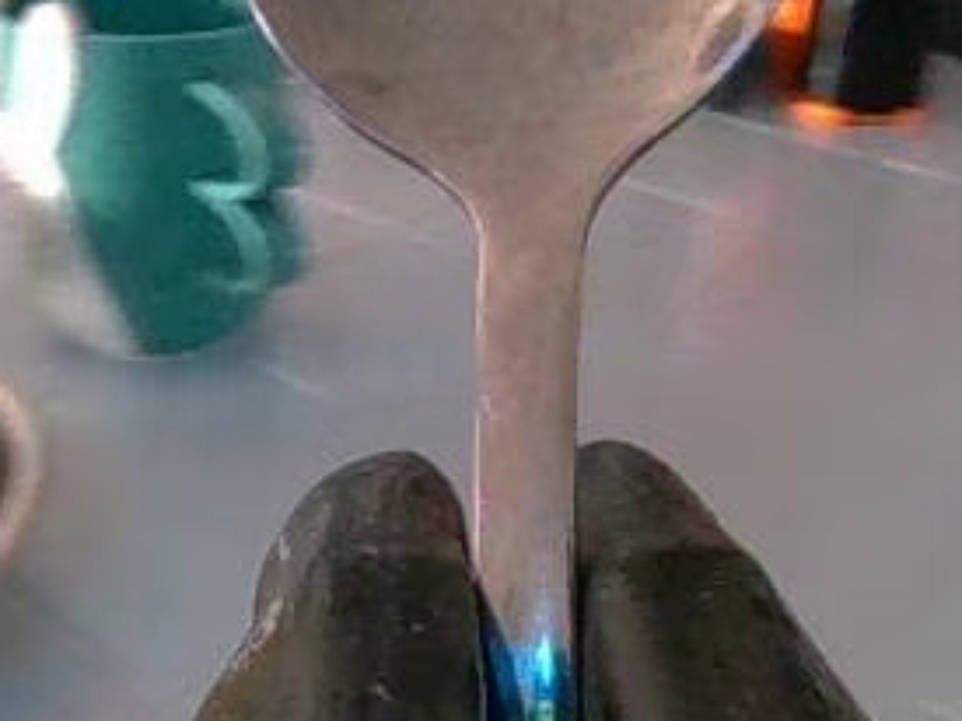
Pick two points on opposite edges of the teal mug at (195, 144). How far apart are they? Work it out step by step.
Physical size: about 7.5 cm
Opposite edges: (27, 191), (293, 117)
Size in pixels = sqrt((293 - 27)^2 + (191 - 117)^2) = 276 px
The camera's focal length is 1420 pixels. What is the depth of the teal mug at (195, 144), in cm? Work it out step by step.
Depth = focal length * physical size / size in pixels = 1420 * 7.5 / 276 = 38.6 cm
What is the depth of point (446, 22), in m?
0.110
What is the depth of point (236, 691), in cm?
7.1
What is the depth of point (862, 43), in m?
0.618
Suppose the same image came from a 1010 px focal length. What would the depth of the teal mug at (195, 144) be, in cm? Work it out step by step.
Depth = focal length * physical size / size in pixels = 1010 * 7.5 / 276 = 27.4 cm
